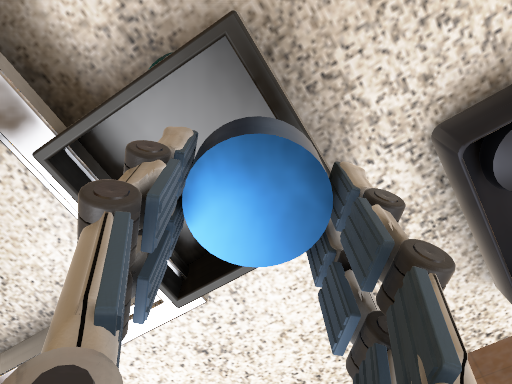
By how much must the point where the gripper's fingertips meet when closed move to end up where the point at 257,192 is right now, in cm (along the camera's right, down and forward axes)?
(0.1, -0.9, -0.4)

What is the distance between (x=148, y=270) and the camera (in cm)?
11.2

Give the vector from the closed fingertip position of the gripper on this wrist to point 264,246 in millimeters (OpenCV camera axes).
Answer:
(4, 13, 7)

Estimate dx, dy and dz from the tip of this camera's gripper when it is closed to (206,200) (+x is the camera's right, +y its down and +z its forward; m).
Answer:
(-0.019, -0.006, -0.003)

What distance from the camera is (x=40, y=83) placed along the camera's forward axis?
258 mm

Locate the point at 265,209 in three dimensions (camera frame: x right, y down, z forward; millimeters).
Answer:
(4, 7, 148)

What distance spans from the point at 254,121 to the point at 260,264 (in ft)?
0.200

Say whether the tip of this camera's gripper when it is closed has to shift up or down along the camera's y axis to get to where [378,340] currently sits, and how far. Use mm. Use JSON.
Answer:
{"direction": "down", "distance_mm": 34}

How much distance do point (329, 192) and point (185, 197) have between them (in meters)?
0.057

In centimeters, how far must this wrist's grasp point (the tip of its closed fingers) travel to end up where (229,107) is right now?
11.6

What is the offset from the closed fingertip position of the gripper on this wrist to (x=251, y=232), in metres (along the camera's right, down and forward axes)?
(-0.002, 0.007, 0.004)

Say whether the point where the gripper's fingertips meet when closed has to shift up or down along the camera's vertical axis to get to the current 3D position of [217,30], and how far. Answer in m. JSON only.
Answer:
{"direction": "up", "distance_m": 0.090}

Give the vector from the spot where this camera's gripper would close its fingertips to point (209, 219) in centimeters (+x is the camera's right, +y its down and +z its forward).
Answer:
(-1.9, 0.2, 0.1)

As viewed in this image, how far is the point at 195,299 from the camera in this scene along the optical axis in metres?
0.261

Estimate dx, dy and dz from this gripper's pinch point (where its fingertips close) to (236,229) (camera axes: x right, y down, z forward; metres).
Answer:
(-0.008, 0.006, 0.003)

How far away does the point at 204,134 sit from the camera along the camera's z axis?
0.251m

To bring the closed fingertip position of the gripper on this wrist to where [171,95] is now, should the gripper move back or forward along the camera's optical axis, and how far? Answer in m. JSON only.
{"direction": "forward", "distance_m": 0.090}

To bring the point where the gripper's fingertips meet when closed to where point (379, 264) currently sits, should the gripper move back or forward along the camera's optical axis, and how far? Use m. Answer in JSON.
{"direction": "back", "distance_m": 0.041}

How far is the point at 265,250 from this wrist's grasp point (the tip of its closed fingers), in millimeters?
18

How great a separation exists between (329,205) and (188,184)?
5.6cm
